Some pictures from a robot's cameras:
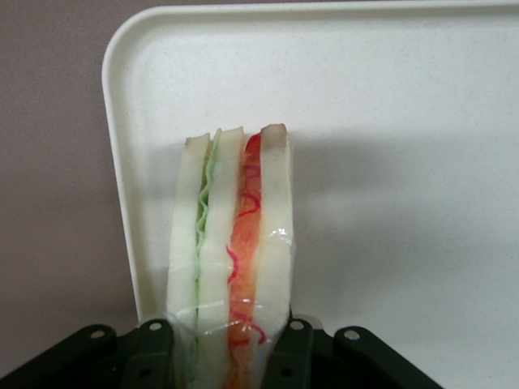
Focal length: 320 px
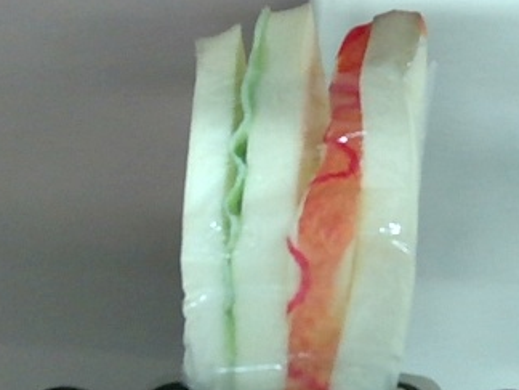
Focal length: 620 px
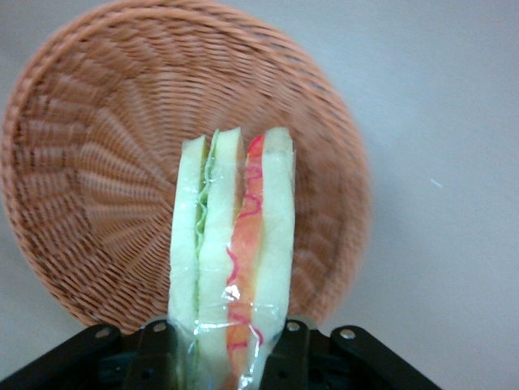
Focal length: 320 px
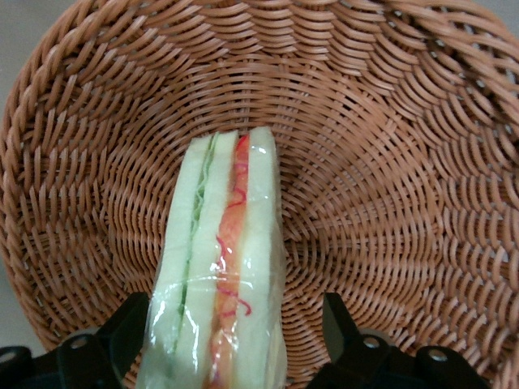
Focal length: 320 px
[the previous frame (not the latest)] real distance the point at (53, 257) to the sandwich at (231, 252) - 244 mm
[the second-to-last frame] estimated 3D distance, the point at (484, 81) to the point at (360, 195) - 133 mm
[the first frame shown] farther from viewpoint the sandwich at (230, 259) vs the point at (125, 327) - the point at (125, 327)
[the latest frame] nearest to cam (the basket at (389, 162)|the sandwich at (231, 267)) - the sandwich
